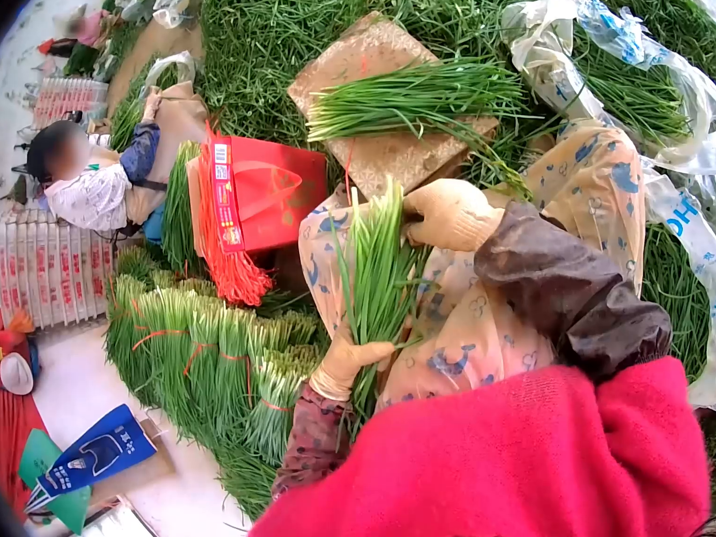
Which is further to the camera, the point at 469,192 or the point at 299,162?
the point at 299,162

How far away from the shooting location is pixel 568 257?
0.735ft

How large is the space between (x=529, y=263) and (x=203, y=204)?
677 mm

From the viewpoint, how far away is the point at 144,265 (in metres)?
1.08

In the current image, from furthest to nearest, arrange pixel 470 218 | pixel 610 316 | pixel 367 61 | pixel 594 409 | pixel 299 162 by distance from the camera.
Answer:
pixel 299 162 → pixel 367 61 → pixel 470 218 → pixel 610 316 → pixel 594 409

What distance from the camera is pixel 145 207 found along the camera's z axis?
911mm

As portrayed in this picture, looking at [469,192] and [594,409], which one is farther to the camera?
[469,192]

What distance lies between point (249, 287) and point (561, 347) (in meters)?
0.60

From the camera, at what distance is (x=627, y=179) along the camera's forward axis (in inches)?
9.10

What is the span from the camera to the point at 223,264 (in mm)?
607

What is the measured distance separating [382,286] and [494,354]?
0.514ft

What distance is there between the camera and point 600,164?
25.4cm

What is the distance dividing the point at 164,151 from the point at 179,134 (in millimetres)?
99

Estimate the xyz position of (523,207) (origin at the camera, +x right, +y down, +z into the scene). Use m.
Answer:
(0.177, -0.066, 0.266)

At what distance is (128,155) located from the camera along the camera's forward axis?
2.420 ft

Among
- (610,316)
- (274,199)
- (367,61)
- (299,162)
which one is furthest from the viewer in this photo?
(299,162)

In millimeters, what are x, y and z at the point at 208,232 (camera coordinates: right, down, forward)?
(-362, -85, 623)

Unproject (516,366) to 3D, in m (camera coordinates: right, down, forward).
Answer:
(0.157, 0.099, 0.244)

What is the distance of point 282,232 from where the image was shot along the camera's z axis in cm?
72.3

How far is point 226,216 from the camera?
58.5 centimetres

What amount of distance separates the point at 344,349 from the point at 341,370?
28 mm

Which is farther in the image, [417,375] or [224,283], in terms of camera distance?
[224,283]

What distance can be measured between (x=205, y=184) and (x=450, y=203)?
585 mm
